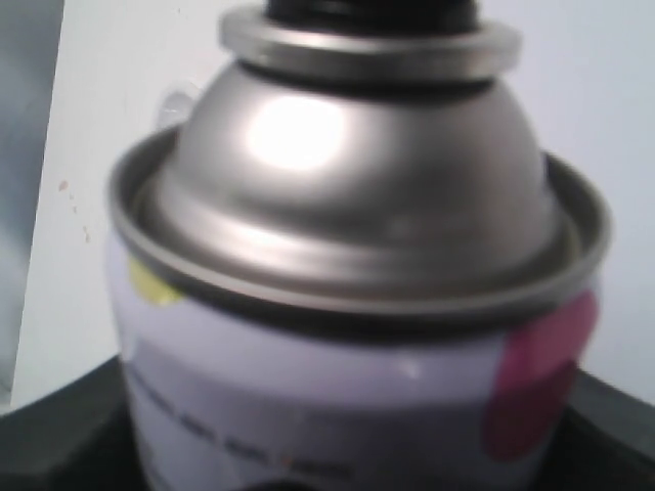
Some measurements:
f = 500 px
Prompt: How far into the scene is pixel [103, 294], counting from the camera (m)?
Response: It's 0.428 m away.

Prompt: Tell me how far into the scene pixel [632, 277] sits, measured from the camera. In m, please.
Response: 0.140 m from the camera.

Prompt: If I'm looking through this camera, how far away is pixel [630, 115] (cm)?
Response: It's roughly 13.8 cm from the lens.

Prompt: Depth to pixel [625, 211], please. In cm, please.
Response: Roughly 14.0 cm from the viewpoint.

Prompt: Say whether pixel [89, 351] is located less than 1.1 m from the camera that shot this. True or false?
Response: True

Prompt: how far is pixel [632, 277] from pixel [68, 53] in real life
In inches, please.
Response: Straight line: 18.0 in.

